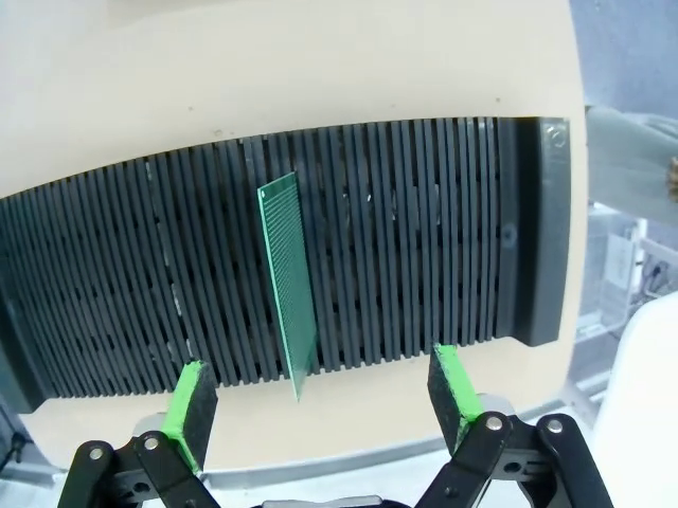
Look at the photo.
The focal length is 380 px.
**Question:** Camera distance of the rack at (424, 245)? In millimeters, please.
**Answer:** Roughly 265mm.

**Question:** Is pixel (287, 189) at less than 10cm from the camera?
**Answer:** No.

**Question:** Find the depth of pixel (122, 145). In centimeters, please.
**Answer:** I'd estimate 23.4cm.

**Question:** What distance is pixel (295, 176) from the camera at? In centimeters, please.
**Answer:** 23.9cm from the camera.

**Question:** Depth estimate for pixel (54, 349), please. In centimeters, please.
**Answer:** 24.7cm or so.

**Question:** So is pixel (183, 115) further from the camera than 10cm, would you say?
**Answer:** Yes.

